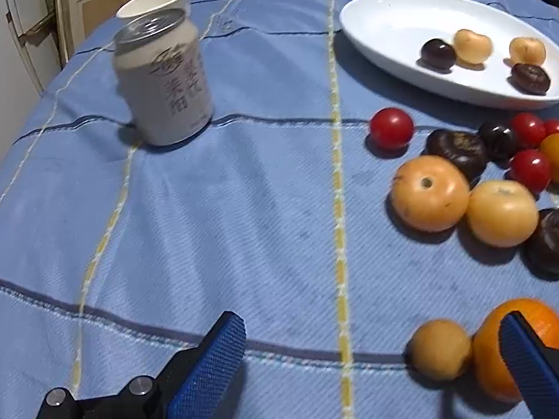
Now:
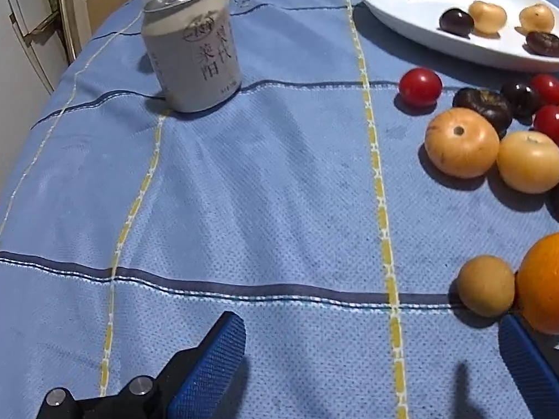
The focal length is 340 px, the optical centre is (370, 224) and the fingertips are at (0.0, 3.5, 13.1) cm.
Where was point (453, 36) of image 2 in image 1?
[432, 72]
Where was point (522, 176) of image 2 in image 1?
[491, 230]
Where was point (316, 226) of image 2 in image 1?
[273, 279]
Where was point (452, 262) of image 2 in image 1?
[409, 321]
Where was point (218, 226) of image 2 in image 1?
[178, 272]
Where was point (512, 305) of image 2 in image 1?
[466, 371]
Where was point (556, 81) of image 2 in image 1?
[538, 120]
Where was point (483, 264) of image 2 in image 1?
[437, 331]
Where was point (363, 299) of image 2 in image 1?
[315, 357]
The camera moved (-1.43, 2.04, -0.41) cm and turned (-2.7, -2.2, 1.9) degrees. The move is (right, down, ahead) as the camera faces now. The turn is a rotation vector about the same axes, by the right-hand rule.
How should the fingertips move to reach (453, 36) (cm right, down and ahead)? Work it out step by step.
In image 1: (432, 72)
Lens distortion: too large to triangulate
Depth ~ 22.6 cm
Right of the camera ~ 6.4 cm
Down from the camera ~ -14.4 cm
From the fingertips = (right, down, depth) - fingertips = (6.4, -14.4, 22.6) - (0.0, 3.5, 13.1) = (6.4, -17.9, 9.5) cm
Between the fingers? no
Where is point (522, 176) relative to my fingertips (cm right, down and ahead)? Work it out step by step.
In image 1: (491, 230)
Lens distortion: too large to triangulate
Depth ~ 17.4 cm
Right of the camera ~ 8.4 cm
Down from the camera ~ -2.7 cm
From the fingertips = (right, down, depth) - fingertips = (8.4, -2.7, 17.4) - (0.0, 3.5, 13.1) = (8.4, -6.2, 4.3) cm
Between the fingers? no
